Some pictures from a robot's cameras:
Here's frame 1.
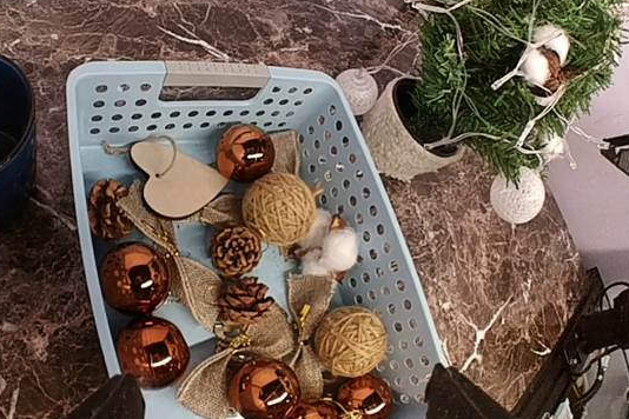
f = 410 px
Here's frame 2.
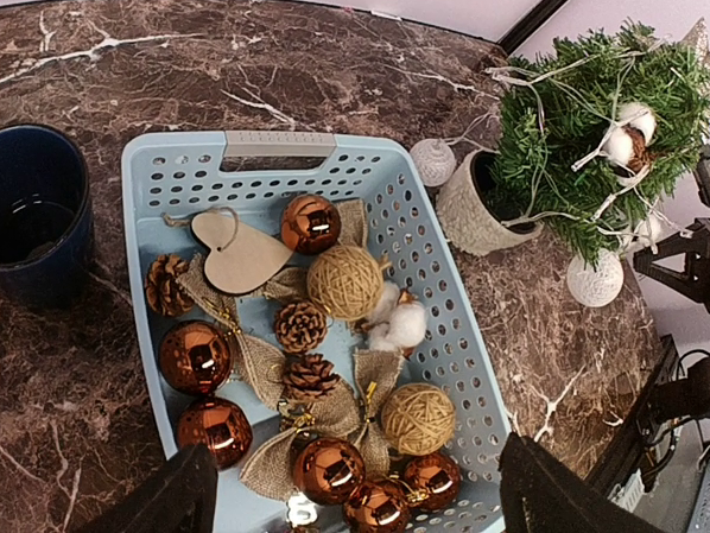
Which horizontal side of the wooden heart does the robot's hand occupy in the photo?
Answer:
right
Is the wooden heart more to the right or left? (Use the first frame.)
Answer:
left
